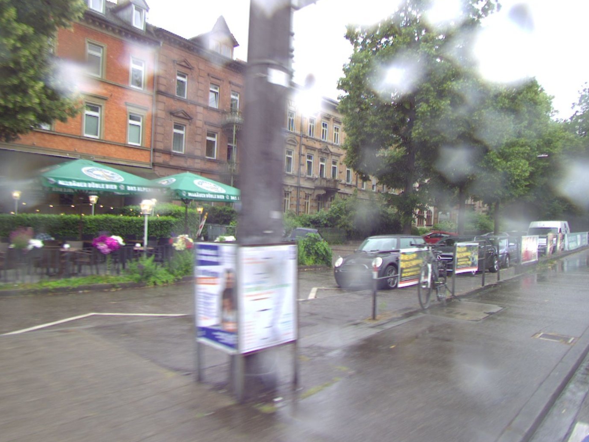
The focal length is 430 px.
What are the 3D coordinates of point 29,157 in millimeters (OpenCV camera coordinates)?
(-13446, -3088, 20606)

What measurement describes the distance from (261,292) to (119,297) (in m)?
3.19

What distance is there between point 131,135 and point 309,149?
18.2 metres

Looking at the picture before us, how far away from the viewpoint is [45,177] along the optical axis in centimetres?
1043

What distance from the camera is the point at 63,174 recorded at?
10.9 meters

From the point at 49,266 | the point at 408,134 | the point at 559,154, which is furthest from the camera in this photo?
the point at 559,154

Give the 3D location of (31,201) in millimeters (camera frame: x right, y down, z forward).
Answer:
(-13745, -1010, 21255)

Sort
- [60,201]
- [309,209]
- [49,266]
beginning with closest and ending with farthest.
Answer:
[49,266] → [60,201] → [309,209]

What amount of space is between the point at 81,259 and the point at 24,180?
2632 mm

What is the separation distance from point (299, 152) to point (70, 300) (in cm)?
3179

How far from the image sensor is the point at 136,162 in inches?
1028

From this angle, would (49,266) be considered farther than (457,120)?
No

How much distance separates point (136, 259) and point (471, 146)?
19246mm

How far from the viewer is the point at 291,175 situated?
1511 inches

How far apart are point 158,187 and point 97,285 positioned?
3924 mm

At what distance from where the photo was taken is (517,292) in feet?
28.8

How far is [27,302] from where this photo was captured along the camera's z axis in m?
7.99

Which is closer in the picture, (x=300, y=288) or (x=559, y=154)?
(x=300, y=288)

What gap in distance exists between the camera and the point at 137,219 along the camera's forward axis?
1856cm

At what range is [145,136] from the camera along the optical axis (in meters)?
26.5

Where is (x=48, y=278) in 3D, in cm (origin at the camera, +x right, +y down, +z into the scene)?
(-624, 140, 1034)

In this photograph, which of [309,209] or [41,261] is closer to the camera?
[41,261]

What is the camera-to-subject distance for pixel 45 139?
21.8m
